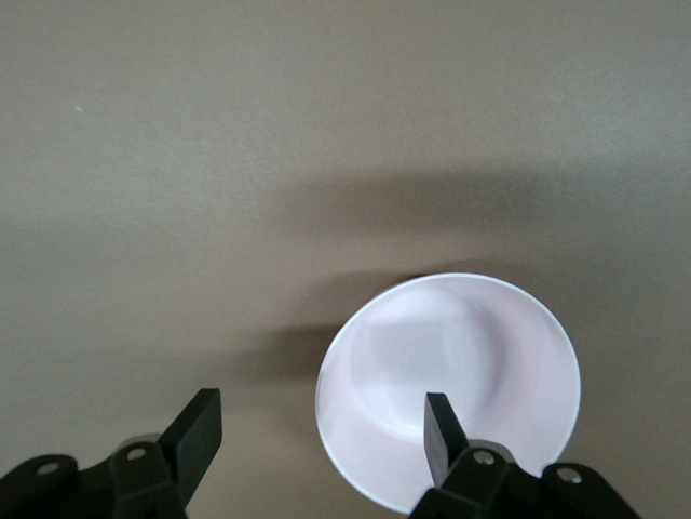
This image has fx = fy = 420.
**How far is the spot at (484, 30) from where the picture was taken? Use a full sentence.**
From the viewpoint of this photo, the spot at (484, 30) is 19.9 cm away.

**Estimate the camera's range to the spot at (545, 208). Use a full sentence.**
In this image, the depth of the spot at (545, 208) is roughly 21.5 cm.

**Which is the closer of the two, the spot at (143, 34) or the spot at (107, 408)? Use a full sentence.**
Of the two, the spot at (143, 34) and the spot at (107, 408), the one nearest the camera is the spot at (143, 34).

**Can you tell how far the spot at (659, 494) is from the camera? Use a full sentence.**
The camera sees the spot at (659, 494) at a depth of 24.4 cm.

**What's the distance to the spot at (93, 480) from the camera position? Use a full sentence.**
Measured from the camera, the spot at (93, 480) is 10.8 cm away.

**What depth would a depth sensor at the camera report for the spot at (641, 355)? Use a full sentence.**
The distance between the lens and the spot at (641, 355) is 23.0 cm.

